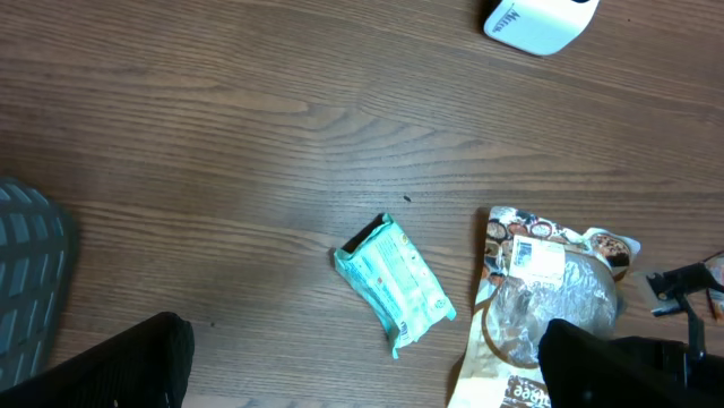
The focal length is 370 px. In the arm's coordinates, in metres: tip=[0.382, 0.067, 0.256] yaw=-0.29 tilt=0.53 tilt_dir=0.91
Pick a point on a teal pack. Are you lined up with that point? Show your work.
Teal pack: at (386, 271)
Spot straight below the gripper: (307, 249)
Error right in the picture ≈ 0.070 m
Error up in the picture ≈ -0.019 m
Picture right, in the arm's axes = (cos(yaw), sin(yaw)) = (cos(-0.29), sin(-0.29)) = (0.958, -0.286)
Picture up, in the arm's axes = (-sin(yaw), cos(yaw)) = (0.286, 0.958)
Move = error right × picture right + error up × picture up = 0.070 × (0.958, -0.286) + (-0.019) × (0.286, 0.958) = (0.062, -0.038) m
Goal = tip + move = (0.382, 0.067) + (0.062, -0.038) = (0.444, 0.029) m
Length of the move = √(0.062² + (-0.038)²) = 0.073 m
Lined up (within 0.02 m)? 0.073 ≥ 0.02, so no
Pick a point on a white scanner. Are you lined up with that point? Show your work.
White scanner: at (536, 26)
Spot straight below the gripper: (307, 249)
Error right in the picture ≈ 0.217 m
Error up in the picture ≈ 0.219 m
Picture right, in the arm's axes = (cos(yaw), sin(yaw)) = (cos(-0.29), sin(-0.29)) = (0.958, -0.286)
Picture up, in the arm's axes = (-sin(yaw), cos(yaw)) = (0.286, 0.958)
Move = error right × picture right + error up × picture up = 0.217 × (0.958, -0.286) + 0.219 × (0.286, 0.958) = (0.271, 0.148) m
Goal = tip + move = (0.382, 0.067) + (0.271, 0.148) = (0.653, 0.215) m
Length of the move = √(0.271² + 0.148²) = 0.309 m
Lined up (within 0.02 m)? 0.309 ≥ 0.02, so no
